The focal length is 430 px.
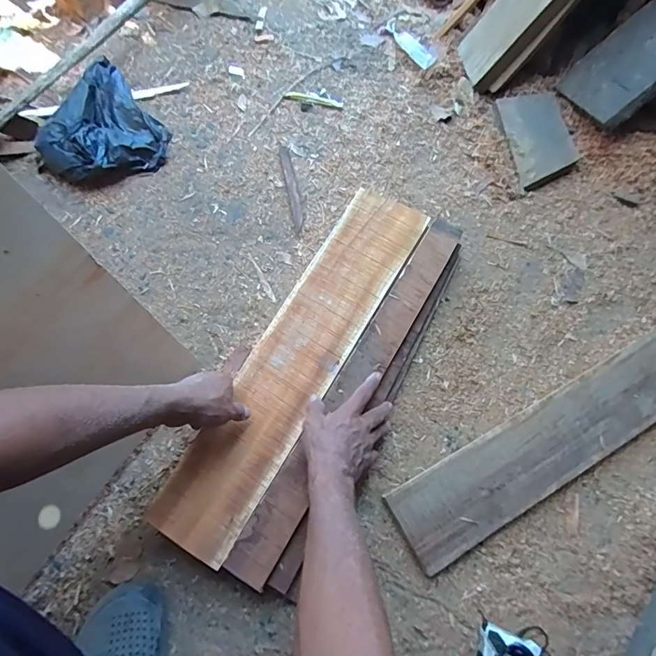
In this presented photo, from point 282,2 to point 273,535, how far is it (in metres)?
1.221

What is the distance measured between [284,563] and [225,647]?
0.425 feet

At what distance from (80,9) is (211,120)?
44.3 cm

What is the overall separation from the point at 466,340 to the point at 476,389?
0.085 meters

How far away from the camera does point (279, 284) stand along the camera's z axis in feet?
2.516

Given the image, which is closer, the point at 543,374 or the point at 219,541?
the point at 219,541

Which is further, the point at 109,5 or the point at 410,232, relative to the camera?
the point at 109,5

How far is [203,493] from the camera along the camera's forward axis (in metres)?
0.565

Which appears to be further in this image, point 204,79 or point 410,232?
point 204,79

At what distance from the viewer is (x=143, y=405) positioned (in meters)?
0.421

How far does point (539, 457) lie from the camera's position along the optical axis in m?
0.649

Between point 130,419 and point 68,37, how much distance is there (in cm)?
105.8

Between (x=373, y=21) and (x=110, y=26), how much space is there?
61.6 cm

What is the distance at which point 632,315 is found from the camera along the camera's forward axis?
2.593 feet

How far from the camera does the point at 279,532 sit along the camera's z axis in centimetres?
54.6

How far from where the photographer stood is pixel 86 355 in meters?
0.497

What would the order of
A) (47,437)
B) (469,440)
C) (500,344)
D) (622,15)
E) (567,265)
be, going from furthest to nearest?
(622,15)
(567,265)
(500,344)
(469,440)
(47,437)

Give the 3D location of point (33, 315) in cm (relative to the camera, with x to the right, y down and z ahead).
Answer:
(-29.2, -1.2, 42.9)

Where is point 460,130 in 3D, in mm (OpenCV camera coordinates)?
(286, -425, 932)

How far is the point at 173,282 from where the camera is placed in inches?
29.78

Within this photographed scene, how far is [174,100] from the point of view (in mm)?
941

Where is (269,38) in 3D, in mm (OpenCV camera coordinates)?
(-140, -696, 1039)

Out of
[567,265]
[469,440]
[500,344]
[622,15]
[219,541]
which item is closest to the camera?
[219,541]
